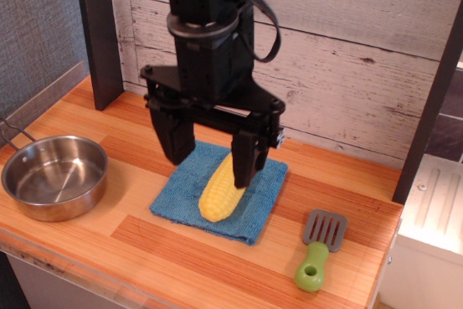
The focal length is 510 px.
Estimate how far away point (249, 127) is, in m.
0.305
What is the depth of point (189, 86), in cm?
30.7
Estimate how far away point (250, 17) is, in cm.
30.2
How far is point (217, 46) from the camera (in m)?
0.279
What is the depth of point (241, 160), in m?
0.319
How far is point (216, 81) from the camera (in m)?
0.294
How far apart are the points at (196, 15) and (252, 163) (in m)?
0.095
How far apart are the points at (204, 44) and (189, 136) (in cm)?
9.7
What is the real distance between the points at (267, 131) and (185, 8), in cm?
8.5
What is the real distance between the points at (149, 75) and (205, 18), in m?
0.072
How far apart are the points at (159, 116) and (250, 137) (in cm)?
6.8
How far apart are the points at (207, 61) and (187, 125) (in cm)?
7.9
